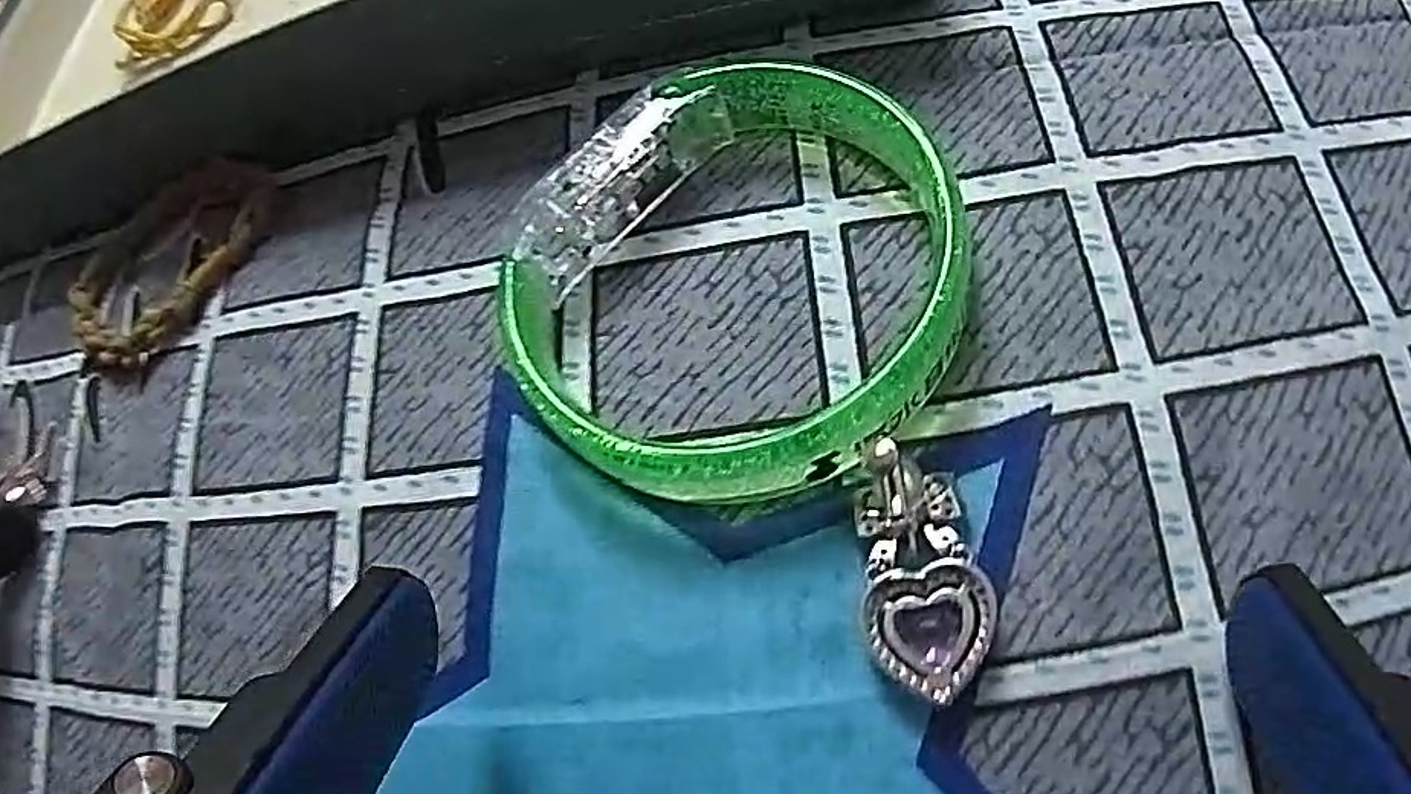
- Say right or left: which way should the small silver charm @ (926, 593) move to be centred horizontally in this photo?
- left
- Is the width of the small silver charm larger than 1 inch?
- no
